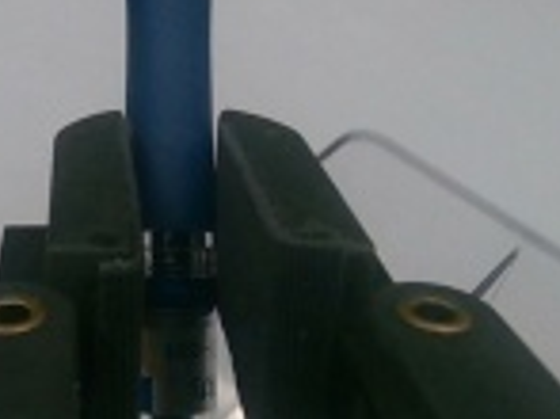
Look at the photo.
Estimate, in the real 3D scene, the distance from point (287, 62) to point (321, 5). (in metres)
0.047 metres
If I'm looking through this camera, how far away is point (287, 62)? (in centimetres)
36.7 centimetres
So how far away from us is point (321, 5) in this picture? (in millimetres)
397 millimetres
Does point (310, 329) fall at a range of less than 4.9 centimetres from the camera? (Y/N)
N
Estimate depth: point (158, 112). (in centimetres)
8.9 centimetres
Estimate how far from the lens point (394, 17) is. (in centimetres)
39.8 centimetres
